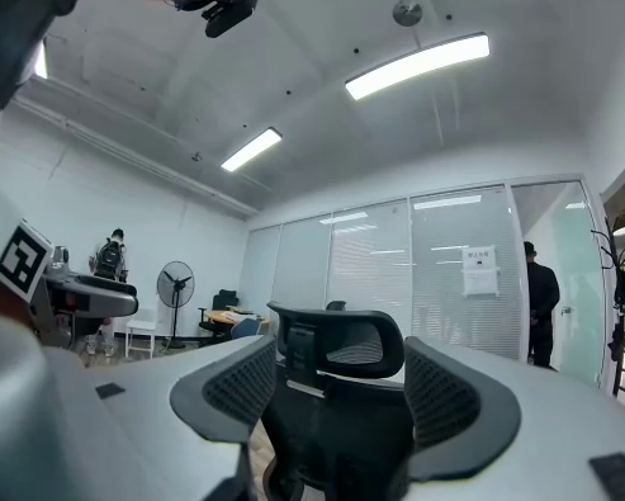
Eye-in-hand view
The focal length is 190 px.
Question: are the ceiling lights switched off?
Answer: no, they're on

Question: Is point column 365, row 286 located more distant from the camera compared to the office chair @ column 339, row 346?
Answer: yes

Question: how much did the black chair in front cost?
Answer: can't tell from the photo

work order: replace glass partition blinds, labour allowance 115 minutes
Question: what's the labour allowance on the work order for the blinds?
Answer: 115 minutes

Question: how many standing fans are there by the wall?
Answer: just one

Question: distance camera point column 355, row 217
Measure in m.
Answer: 2.33

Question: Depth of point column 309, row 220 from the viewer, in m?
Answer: 2.84

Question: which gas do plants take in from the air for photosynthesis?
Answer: carbon dioxide

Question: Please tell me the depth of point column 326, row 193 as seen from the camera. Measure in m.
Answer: 2.74

